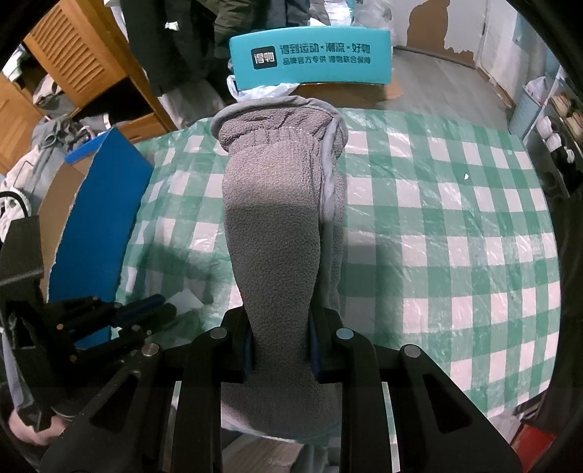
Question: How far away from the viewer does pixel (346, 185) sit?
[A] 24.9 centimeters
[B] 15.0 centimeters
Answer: A

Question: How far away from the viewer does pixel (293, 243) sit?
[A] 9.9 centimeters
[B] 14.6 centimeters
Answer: A

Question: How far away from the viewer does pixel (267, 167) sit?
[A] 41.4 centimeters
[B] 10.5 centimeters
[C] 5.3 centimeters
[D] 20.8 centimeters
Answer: B

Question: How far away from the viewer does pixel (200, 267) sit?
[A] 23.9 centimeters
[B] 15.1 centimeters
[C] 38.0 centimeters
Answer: A

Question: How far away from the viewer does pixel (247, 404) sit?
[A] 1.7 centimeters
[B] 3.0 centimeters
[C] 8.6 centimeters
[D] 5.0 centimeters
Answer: C

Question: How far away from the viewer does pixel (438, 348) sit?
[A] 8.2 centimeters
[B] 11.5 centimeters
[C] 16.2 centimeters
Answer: C

